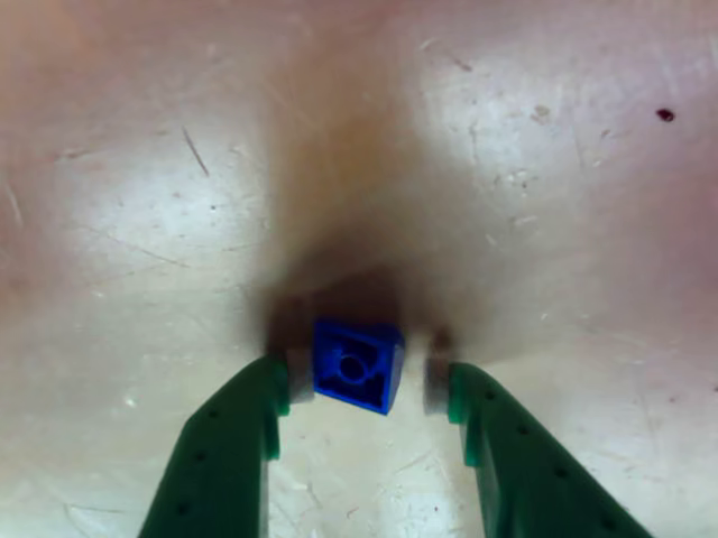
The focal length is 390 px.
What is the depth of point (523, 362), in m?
0.13
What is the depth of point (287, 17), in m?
0.09
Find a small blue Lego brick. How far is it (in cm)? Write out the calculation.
Location: (357, 359)
Endpoints: (355, 404), (360, 327)
Apparent span = √((360 - 355)² + (404 - 327)²) = 77 px
Physical span ≈ 2.4 cm
Depth = focal length × physical span / apparent span = 390 × 2.4 / 77 = 12.2 cm
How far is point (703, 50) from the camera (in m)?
0.09
